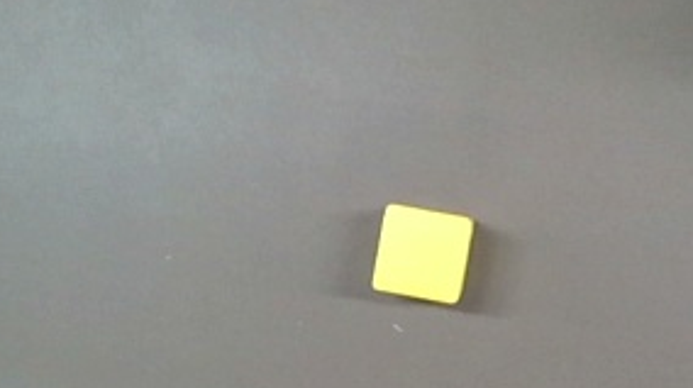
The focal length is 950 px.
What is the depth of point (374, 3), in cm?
56.8
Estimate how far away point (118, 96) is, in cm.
57.8
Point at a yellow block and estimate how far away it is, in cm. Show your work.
Location: (423, 250)
Opposite edges: (414, 298), (431, 209)
Size in the image = sqrt((431 - 414)^2 + (298 - 209)^2) = 91 px
Real size: about 5.1 cm
Depth = focal length * real size / size in the image = 950 * 5.1 / 91 = 53.2 cm
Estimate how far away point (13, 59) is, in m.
0.578
